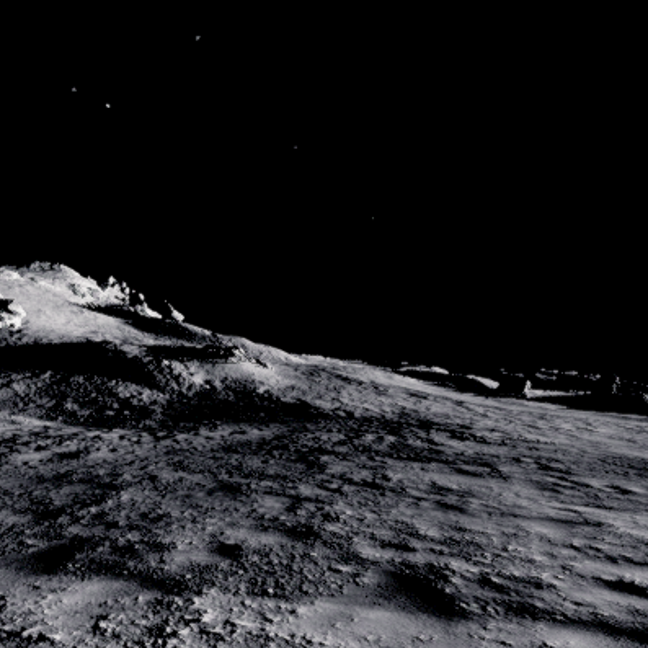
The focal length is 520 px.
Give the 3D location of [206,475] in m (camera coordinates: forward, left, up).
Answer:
(11.31, 2.60, -3.43)

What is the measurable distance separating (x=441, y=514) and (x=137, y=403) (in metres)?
26.5

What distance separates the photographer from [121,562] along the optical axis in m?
5.58

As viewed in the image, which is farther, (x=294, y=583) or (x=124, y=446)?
(x=124, y=446)

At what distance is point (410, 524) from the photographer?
7107 millimetres

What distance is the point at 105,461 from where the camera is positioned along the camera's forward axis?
13.3m

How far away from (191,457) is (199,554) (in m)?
8.49

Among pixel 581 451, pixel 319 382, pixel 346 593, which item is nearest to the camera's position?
pixel 346 593

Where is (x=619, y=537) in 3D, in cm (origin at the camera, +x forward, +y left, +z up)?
(649, -383, -281)

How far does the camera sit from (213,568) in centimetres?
529

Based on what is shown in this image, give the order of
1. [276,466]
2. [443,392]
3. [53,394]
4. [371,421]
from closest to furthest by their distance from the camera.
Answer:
[276,466] < [371,421] < [53,394] < [443,392]

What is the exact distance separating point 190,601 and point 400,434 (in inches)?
667

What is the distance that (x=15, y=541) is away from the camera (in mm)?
6548

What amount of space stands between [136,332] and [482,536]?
73.1 metres

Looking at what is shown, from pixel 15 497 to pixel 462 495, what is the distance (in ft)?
26.8

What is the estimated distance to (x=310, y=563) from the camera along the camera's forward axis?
5355 mm

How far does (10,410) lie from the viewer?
88.8 ft

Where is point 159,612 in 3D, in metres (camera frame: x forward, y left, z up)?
(4.04, 1.34, -2.36)

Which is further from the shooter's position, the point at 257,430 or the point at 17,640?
the point at 257,430

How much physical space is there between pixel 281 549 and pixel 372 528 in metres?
1.51

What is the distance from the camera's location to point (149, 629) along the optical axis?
3671 mm

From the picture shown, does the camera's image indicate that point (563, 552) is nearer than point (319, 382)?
Yes

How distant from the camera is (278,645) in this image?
133 inches
